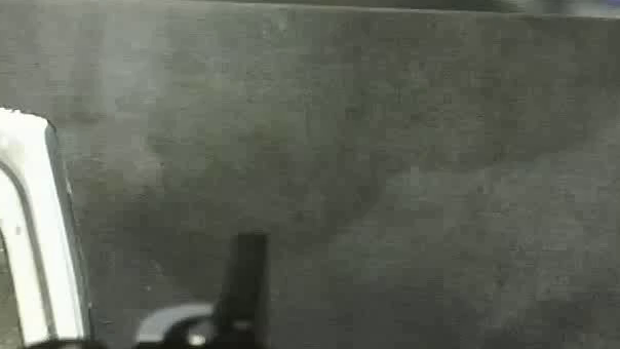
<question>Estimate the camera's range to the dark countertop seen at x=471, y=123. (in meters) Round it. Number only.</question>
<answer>0.35</answer>
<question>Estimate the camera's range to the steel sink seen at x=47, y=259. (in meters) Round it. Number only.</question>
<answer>0.43</answer>
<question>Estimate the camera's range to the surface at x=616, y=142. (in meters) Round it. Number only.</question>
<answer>0.34</answer>
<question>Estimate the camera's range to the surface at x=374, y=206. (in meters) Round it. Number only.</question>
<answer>0.38</answer>
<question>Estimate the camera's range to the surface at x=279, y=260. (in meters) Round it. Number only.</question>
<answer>0.41</answer>
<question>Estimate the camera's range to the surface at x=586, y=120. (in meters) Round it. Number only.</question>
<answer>0.34</answer>
